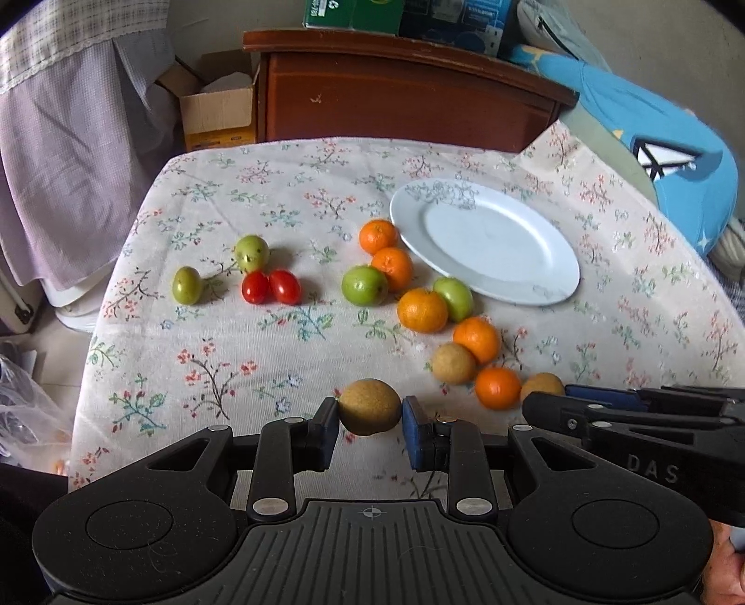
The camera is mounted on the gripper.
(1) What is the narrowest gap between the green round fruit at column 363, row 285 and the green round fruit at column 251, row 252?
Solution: 2.4 inches
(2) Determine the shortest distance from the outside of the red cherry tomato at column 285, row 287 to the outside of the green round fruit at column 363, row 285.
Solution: 1.2 inches
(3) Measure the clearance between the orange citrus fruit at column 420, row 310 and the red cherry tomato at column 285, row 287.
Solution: 2.7 inches
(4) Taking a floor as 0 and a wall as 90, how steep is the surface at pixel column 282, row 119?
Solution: 89°
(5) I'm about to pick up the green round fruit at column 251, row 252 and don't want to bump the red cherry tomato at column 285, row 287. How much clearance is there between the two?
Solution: 0.5 inches
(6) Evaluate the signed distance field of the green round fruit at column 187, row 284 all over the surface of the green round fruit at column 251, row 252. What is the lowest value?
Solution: 1.2 inches
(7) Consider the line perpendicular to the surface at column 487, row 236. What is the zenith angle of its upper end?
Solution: 0°
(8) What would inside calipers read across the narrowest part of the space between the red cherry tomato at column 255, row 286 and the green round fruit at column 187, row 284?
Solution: 1.2 inches
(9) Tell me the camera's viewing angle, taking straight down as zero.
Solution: 44°
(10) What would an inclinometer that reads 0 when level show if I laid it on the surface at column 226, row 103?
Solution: 81°
